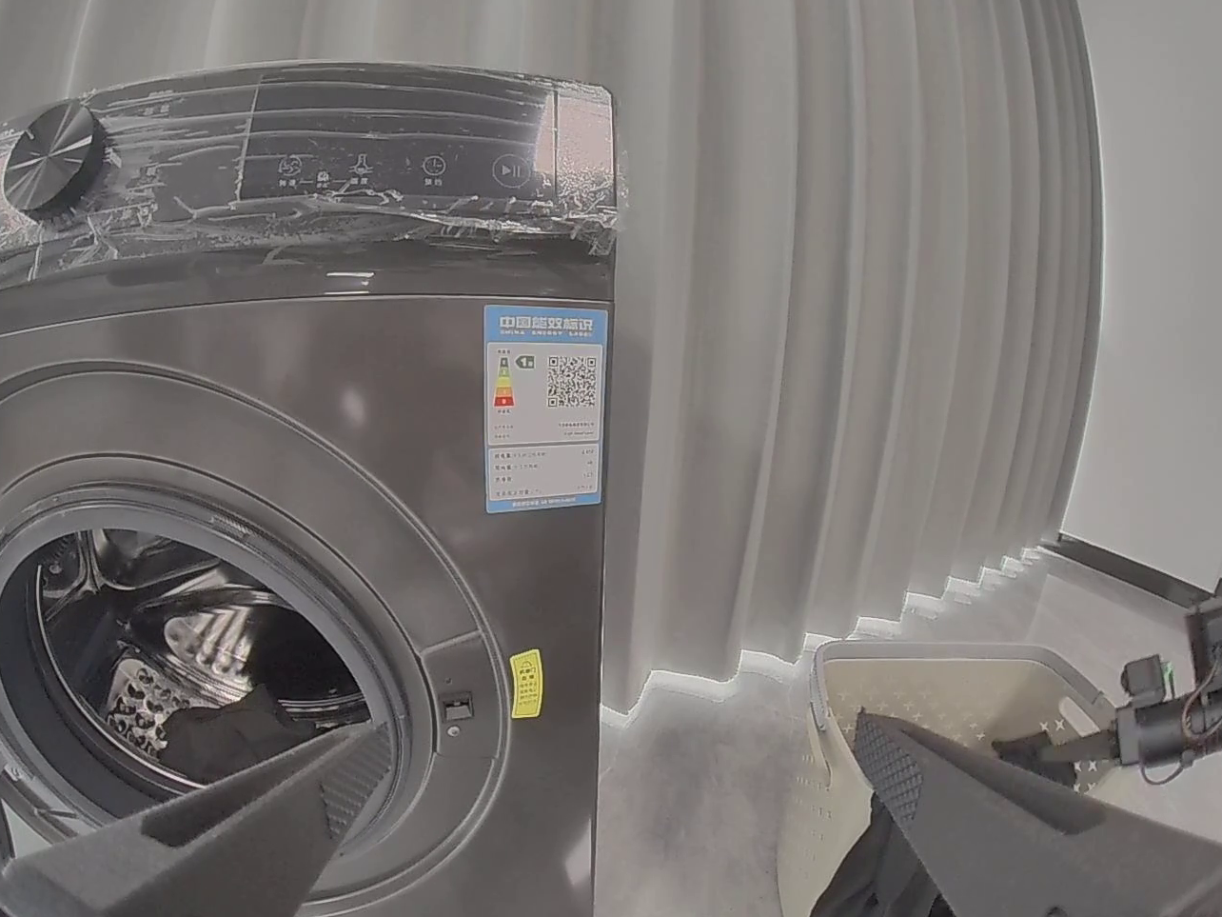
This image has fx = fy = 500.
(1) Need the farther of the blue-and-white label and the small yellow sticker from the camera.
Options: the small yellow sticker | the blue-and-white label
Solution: the small yellow sticker
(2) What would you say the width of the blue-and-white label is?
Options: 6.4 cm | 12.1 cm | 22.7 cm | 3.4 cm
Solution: 6.4 cm
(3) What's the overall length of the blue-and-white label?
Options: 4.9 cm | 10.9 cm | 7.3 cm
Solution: 10.9 cm
